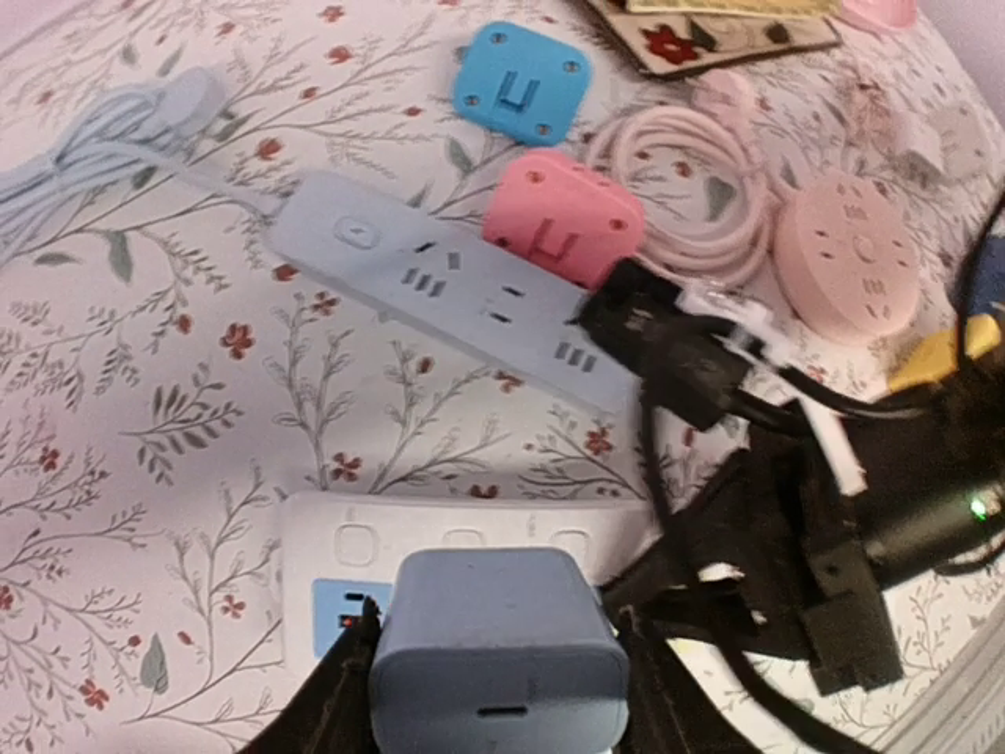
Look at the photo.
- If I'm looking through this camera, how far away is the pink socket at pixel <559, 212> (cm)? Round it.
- 22 cm
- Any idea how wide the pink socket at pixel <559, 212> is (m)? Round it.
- 0.06 m
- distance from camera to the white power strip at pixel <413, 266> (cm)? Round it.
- 22 cm
